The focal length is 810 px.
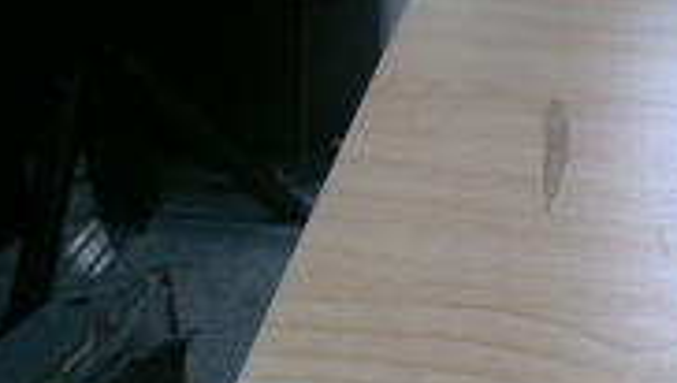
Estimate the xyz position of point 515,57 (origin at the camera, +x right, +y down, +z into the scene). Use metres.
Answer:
(0.080, -0.061, 0.366)

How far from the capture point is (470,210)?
0.254 metres

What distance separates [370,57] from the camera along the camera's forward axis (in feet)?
4.992

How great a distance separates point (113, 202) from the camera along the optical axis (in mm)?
1461

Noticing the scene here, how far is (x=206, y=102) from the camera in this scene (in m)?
1.420

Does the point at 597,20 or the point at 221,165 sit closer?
the point at 597,20

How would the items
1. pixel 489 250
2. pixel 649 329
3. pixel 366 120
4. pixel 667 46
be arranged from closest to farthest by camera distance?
1. pixel 649 329
2. pixel 489 250
3. pixel 366 120
4. pixel 667 46

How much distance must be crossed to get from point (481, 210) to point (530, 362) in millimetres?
71

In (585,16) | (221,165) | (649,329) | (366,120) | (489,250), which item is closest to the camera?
(649,329)

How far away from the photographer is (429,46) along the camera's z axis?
0.378 meters

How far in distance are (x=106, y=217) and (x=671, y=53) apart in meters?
1.236

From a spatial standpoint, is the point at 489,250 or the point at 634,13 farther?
the point at 634,13

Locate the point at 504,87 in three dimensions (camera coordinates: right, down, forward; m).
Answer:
(0.070, -0.044, 0.338)

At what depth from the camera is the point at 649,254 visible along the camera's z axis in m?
0.230

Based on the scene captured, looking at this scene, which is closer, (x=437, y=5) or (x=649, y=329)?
(x=649, y=329)

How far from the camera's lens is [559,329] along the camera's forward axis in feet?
0.663

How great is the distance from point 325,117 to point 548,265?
1.287m

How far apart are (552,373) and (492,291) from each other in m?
0.035

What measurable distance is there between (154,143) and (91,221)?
16.9cm

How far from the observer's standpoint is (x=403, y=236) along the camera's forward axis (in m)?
0.243

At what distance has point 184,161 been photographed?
5.031ft

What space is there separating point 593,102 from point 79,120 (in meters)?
1.081

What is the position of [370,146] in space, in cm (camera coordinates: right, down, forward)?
(1.2, -1.6, 29.4)
